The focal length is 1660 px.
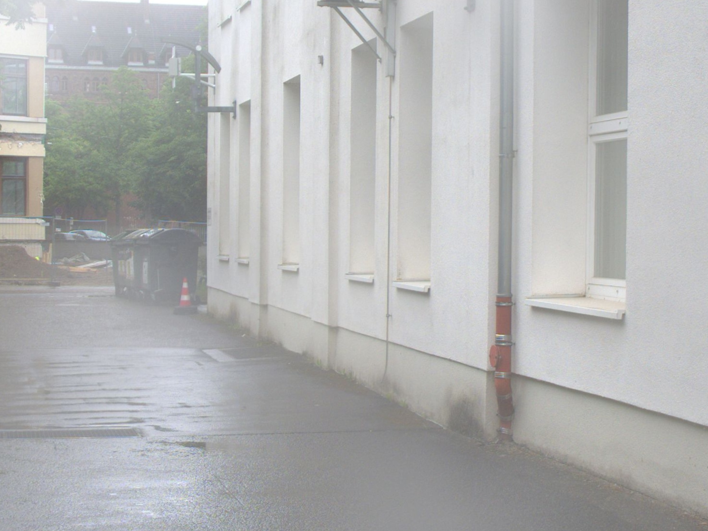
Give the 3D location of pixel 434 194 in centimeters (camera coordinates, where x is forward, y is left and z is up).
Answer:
(1471, -71, 62)

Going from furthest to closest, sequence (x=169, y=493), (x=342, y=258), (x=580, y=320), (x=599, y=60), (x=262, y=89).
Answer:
(x=262, y=89)
(x=342, y=258)
(x=599, y=60)
(x=580, y=320)
(x=169, y=493)

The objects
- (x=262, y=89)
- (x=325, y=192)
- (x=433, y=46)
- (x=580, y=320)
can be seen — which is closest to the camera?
(x=580, y=320)

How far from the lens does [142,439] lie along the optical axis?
12.4 meters

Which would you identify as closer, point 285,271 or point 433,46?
point 433,46

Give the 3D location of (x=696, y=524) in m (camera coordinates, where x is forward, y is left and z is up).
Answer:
(8.86, -1.82, -1.37)

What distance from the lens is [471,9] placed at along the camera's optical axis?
1282 centimetres

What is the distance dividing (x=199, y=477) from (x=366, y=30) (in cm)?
680

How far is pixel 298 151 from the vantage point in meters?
20.5

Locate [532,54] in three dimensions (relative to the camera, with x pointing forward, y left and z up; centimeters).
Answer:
(1174, -126, 148)

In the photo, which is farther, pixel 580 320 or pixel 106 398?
pixel 106 398

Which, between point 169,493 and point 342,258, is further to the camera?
point 342,258

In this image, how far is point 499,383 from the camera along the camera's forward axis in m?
12.1

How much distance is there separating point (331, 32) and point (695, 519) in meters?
9.87

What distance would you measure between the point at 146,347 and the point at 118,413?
6648mm

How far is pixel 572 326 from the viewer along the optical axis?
1088 cm

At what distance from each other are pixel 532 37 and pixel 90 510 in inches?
188

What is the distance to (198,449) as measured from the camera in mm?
11930

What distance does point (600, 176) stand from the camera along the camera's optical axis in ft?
37.8

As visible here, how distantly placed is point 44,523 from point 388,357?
7133 mm

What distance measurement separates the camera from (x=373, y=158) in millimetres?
16662

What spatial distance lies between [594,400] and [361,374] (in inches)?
248

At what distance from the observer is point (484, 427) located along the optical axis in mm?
12468
